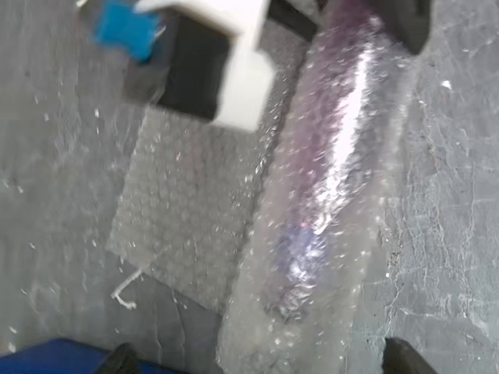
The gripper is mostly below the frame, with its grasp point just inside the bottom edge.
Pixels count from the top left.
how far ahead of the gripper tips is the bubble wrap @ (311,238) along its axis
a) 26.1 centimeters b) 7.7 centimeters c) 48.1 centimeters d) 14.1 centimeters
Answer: b)
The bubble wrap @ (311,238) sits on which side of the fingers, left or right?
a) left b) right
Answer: b)
